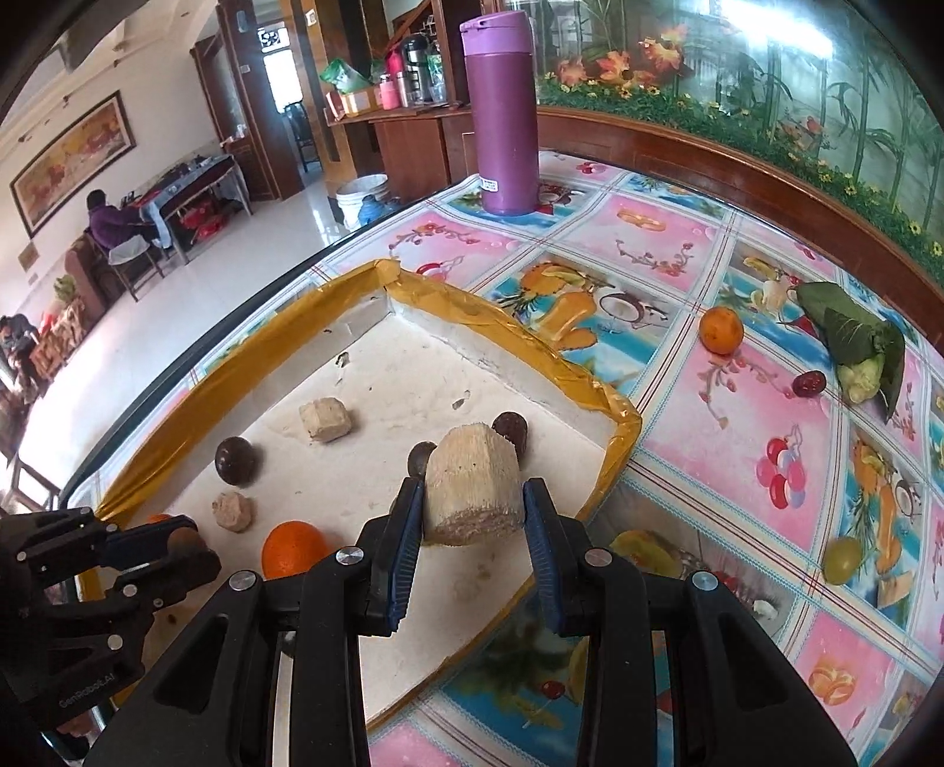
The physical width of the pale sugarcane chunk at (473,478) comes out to 3.0 centimetres.
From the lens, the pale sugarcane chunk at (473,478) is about 10.5 centimetres away.
